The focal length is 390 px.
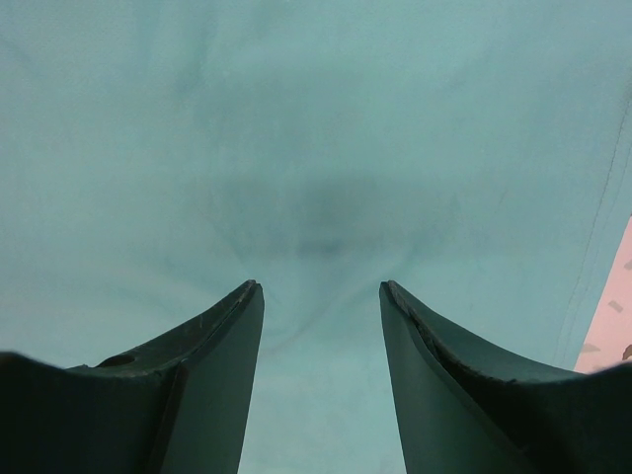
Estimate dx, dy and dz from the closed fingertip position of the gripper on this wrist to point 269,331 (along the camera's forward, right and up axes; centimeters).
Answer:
(6.4, -2.9, -3.1)

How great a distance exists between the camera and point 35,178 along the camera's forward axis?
0.177 meters

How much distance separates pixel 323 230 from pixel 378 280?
0.041 m

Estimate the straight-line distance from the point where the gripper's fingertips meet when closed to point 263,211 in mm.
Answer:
58

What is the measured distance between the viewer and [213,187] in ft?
0.600

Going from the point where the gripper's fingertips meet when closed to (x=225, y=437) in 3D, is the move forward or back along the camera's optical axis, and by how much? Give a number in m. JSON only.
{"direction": "back", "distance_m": 0.054}

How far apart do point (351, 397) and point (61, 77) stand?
21.9cm

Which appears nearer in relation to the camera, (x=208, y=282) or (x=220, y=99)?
(x=220, y=99)

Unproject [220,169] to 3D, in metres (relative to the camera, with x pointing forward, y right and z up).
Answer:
(0.180, -0.048, 0.034)

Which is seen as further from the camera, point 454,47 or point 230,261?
point 230,261

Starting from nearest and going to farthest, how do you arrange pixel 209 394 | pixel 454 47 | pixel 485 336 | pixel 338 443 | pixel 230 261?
pixel 209 394, pixel 454 47, pixel 230 261, pixel 485 336, pixel 338 443

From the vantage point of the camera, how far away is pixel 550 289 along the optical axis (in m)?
0.213

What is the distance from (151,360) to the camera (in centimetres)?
7.3

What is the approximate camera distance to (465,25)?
0.533 ft

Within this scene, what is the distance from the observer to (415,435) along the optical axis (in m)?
0.095

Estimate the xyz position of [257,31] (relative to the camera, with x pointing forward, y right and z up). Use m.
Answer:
(0.160, -0.028, 0.088)

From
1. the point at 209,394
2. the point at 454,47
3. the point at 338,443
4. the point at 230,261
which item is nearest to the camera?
the point at 209,394

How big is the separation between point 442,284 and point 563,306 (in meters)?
0.073

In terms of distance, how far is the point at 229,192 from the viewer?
184mm

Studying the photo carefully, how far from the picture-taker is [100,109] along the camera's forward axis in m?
0.167

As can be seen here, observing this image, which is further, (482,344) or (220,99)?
(220,99)

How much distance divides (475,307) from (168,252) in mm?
166

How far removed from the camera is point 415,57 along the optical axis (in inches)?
6.55

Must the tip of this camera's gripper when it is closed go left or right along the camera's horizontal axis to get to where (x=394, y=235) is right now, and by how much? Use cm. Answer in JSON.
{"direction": "right", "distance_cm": 3.7}

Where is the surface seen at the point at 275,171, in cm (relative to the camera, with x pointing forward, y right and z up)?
(18.2, -2.3, 3.3)

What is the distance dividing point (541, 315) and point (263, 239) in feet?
0.532

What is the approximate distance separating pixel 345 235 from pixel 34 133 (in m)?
0.148
